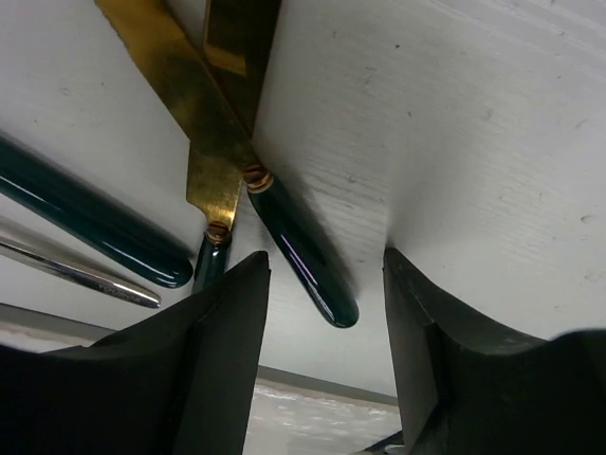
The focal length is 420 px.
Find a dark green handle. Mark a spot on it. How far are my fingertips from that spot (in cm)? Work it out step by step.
Where the fingertips would meet: pixel (325, 258), depth ≈ 14.9 cm
Dark green handle: pixel (111, 230), depth ≈ 14.1 cm
Ahead = object depth − fingertip depth = 14.1 − 14.9 = -0.8 cm
Right of the fingertips ≈ -7.3 cm
Down from the fingertips ≈ -1.0 cm
Straight-line distance = √(ahead² + right² + down²) = √((-0.8)² + (-7.3)² + (-1.0)²) = 7.4 cm
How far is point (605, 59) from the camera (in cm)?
8.9
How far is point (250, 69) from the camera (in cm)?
9.8
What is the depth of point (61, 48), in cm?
9.9
